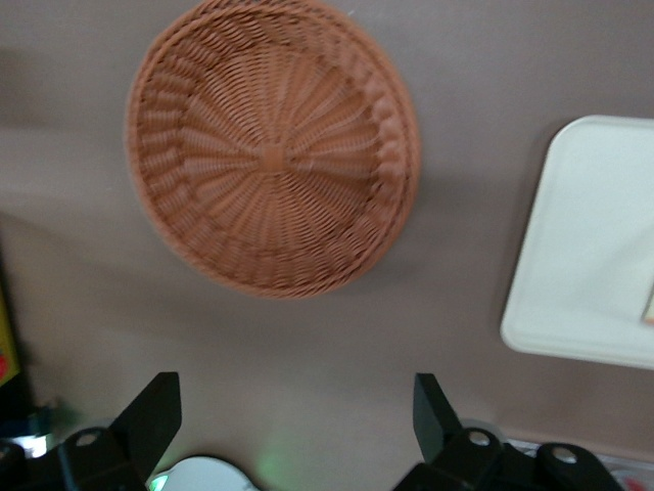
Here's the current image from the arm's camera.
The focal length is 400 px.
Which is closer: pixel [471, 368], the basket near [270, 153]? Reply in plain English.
The basket near [270, 153] is closer.
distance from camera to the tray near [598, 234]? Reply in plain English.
Its depth is about 16.5 in.
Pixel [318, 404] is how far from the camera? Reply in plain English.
21.9 in, roughly.
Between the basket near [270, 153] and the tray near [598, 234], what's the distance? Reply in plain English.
~14.1 in
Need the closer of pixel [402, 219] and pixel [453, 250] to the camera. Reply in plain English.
Pixel [402, 219].
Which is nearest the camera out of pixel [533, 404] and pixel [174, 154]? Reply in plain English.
Pixel [174, 154] is nearer.
